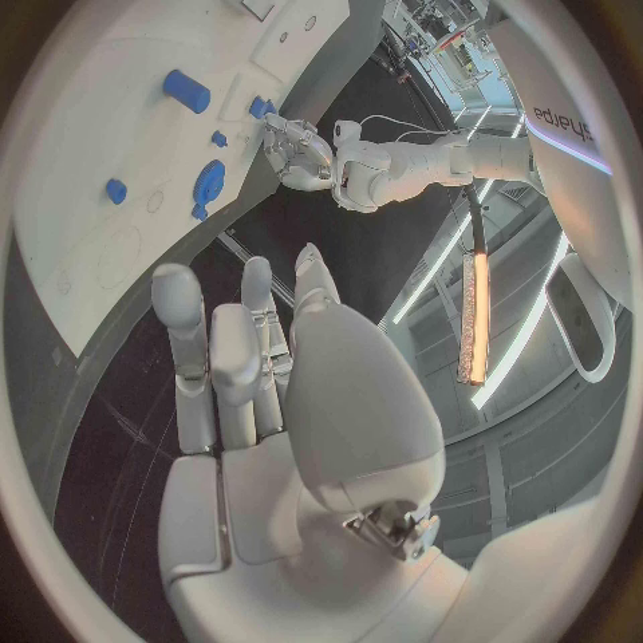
Q1. Depth-wise, which is further back, pixel x=414, y=205 or pixel x=417, y=311?
A1. Pixel x=417, y=311, I'd say.

Q2. What is the Euclidean distance between pixel x=411, y=229 and pixel x=417, y=311?
A2. 1.95 metres

Q3. Need the closer of pixel x=398, y=272 and pixel x=436, y=302 to the camera.
A3. Pixel x=398, y=272, I think.

Q4. What's farther from the viewpoint: pixel x=168, y=241 or pixel x=411, y=229?
A4. Probably pixel x=411, y=229.

Q5. I want to know how far pixel x=390, y=260 is from the camera.
A5. Approximately 1.29 metres.

Q6. If you stretched a string from pixel x=398, y=272 straight to pixel x=436, y=302, how long would it be?
A6. ~1.86 metres

